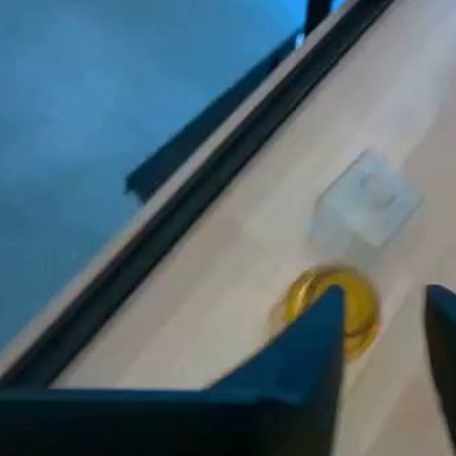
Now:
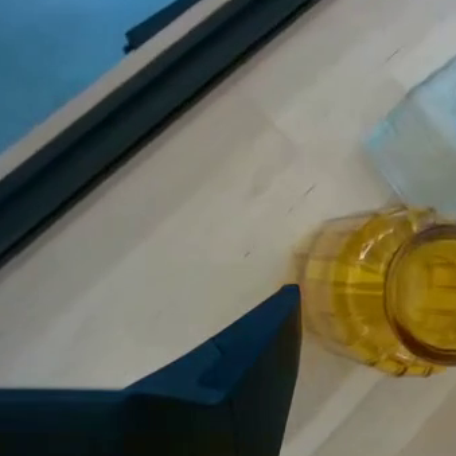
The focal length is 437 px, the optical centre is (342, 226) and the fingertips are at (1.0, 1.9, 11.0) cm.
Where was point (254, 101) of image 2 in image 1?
[231, 217]
